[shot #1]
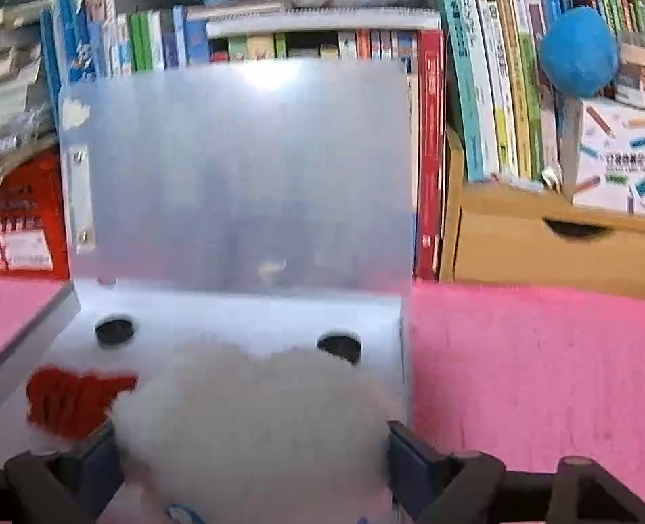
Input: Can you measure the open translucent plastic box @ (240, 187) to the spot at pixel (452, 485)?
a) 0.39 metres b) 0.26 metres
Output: a
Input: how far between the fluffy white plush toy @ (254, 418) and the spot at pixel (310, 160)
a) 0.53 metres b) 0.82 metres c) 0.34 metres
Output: c
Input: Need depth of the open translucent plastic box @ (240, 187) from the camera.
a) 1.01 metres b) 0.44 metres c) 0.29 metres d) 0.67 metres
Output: b
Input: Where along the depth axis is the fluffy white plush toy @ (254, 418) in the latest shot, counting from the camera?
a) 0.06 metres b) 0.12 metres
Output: b
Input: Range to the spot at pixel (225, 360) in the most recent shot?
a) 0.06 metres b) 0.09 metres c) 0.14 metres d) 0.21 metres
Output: c
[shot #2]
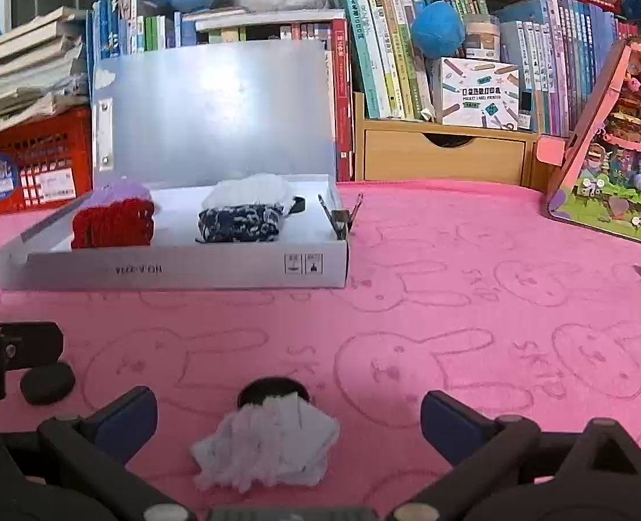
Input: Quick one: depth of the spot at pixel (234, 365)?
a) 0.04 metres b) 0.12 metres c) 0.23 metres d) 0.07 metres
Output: c
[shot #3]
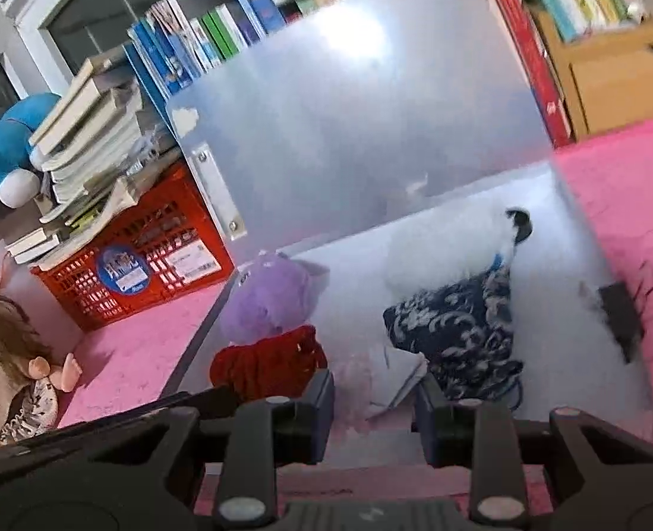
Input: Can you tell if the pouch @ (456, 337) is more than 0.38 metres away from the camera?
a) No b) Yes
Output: a
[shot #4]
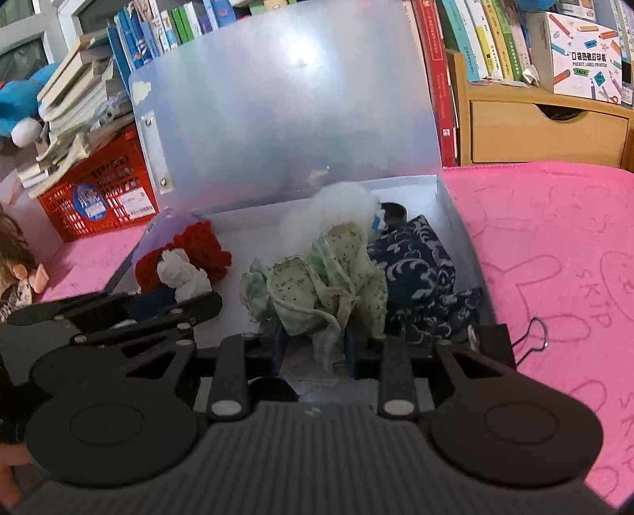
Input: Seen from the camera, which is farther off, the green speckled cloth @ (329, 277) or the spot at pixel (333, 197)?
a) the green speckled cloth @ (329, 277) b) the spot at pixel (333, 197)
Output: b
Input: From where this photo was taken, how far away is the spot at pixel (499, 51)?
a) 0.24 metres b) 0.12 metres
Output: a
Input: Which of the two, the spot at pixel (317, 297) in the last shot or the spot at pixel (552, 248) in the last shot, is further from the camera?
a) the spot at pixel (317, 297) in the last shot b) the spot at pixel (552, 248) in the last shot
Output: b
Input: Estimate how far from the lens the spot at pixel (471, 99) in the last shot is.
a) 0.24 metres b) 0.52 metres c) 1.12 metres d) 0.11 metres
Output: a
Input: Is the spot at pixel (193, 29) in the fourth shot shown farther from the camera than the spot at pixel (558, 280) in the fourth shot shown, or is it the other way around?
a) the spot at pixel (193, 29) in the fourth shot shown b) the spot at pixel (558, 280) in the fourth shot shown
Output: a
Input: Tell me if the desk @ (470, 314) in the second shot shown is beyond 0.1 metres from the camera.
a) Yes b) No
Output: a
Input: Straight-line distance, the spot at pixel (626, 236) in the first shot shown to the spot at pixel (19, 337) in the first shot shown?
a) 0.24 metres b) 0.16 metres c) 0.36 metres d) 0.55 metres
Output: d
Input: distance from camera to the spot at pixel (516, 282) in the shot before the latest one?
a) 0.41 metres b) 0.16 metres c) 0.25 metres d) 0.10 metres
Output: c
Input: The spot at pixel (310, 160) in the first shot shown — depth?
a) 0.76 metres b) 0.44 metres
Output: b
